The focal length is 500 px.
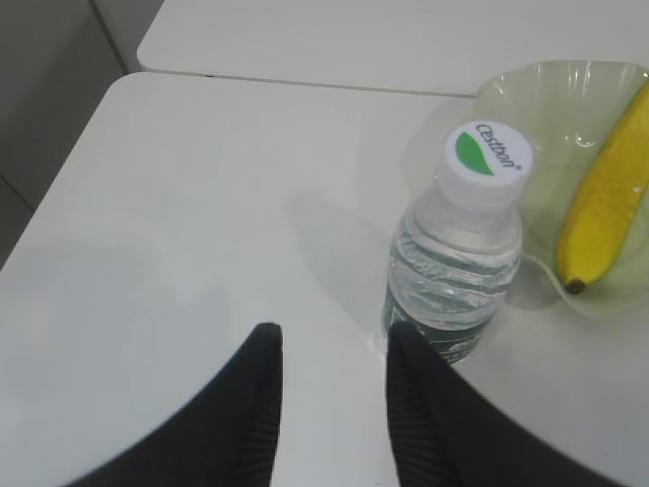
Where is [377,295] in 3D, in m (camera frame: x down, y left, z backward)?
(0.047, -0.036, -0.341)

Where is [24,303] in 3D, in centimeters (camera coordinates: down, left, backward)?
(5.3, 20.8, -34.9)

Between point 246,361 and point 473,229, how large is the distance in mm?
126

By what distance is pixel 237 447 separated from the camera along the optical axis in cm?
6.9

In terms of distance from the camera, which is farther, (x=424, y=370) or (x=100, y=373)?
(x=100, y=373)

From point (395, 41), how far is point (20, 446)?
1.485 feet

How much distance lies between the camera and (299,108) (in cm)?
45.1

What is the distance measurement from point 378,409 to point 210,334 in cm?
11.8

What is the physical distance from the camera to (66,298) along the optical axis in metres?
0.349

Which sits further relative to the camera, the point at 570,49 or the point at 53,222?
the point at 570,49

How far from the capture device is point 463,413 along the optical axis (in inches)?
3.14

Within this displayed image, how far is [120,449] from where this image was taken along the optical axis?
0.292 meters

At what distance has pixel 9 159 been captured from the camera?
1065 mm

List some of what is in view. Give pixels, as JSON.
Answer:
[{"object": "upright water bottle", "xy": [456, 255]}]

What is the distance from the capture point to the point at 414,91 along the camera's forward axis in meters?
0.459

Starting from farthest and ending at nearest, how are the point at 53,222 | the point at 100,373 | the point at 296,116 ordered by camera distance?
the point at 296,116, the point at 53,222, the point at 100,373

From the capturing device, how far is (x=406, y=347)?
103mm

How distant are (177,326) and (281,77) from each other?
258 millimetres
